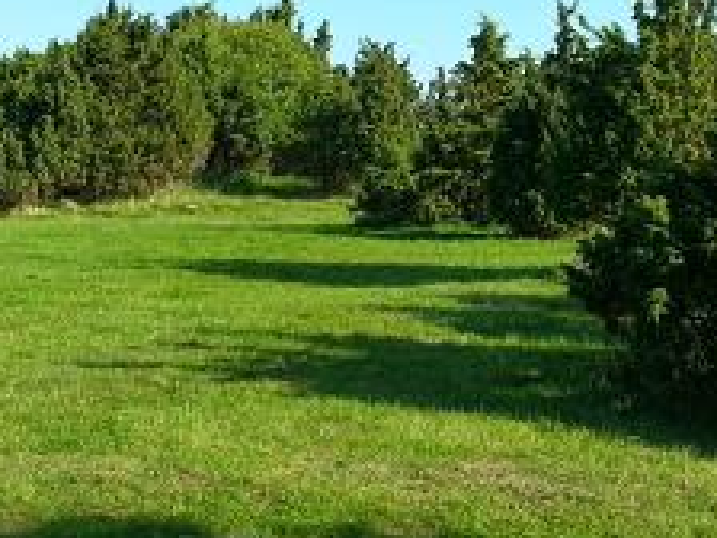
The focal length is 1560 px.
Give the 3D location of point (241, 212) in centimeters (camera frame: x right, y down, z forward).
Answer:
(-423, -206, 5750)

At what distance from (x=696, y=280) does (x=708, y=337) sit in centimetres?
48

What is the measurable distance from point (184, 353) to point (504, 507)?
24.2 ft

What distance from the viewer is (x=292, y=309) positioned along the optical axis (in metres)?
20.4

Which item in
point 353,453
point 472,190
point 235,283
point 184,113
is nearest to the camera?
point 353,453

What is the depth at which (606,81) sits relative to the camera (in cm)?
2657

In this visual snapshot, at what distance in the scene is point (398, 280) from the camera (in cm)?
2528

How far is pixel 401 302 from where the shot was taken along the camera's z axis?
830 inches

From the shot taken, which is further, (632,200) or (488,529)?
(632,200)

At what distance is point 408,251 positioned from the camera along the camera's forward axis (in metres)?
33.2

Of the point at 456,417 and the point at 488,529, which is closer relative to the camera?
the point at 488,529

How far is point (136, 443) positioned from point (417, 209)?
113ft

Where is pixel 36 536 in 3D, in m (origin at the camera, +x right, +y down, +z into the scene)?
(-1.77, 1.47, 8.86)

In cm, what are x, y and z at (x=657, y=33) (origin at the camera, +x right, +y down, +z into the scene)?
(501, -394, 2577)

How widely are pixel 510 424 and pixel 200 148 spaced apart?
179 ft

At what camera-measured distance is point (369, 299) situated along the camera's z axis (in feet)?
70.8

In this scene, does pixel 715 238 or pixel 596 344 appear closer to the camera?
pixel 715 238

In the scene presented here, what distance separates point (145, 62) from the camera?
6195cm

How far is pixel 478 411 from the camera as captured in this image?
41.5 feet

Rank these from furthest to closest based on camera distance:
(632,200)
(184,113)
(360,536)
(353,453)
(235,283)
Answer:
(184,113) → (235,283) → (632,200) → (353,453) → (360,536)

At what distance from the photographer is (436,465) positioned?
10.5 metres

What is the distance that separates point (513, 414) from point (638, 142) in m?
13.9

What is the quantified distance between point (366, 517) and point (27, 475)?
252 cm
